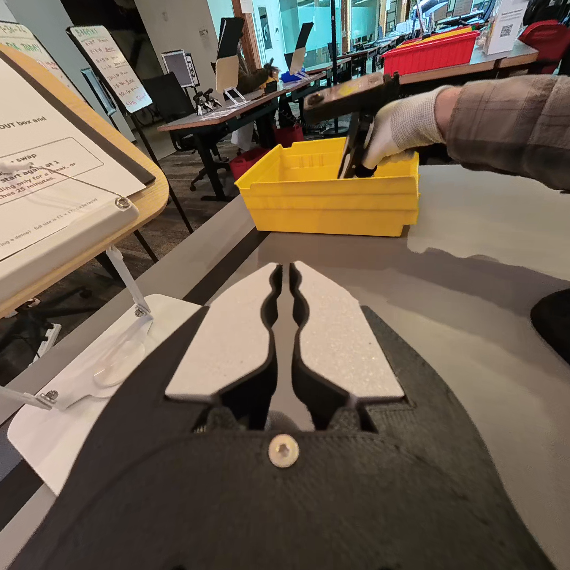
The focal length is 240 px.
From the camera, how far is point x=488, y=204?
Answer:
Close to 40.9 cm.
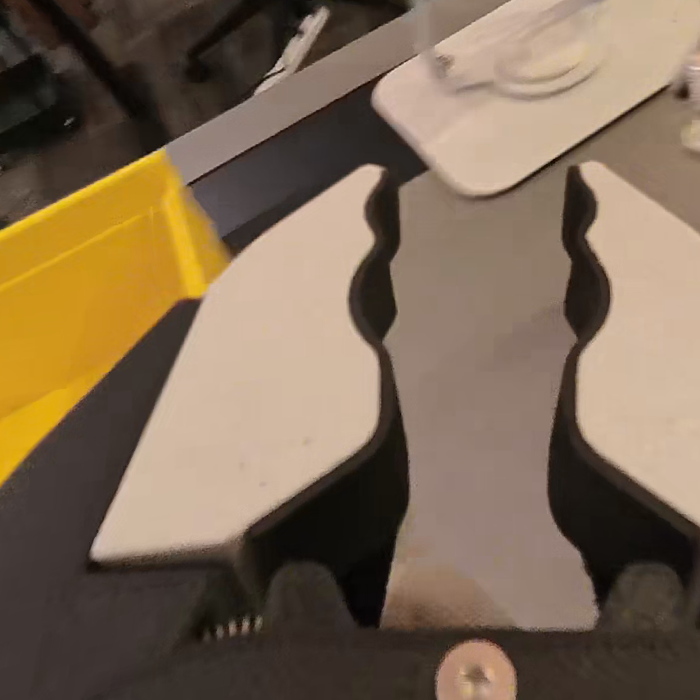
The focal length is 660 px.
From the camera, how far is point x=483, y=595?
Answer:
Close to 28.4 cm.
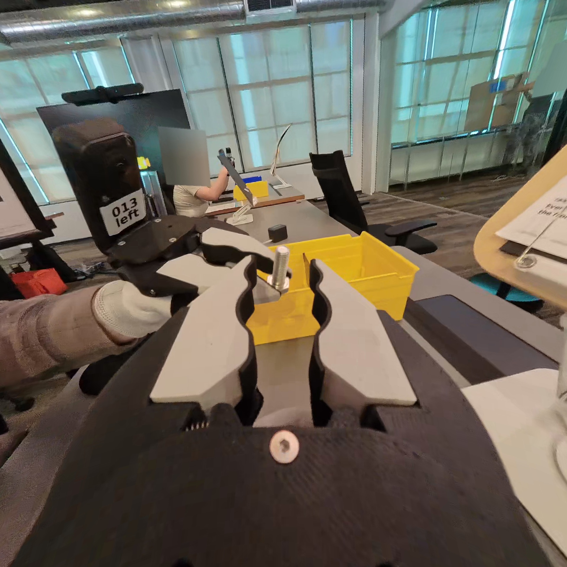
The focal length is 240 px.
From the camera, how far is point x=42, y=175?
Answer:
Close to 416.3 cm.
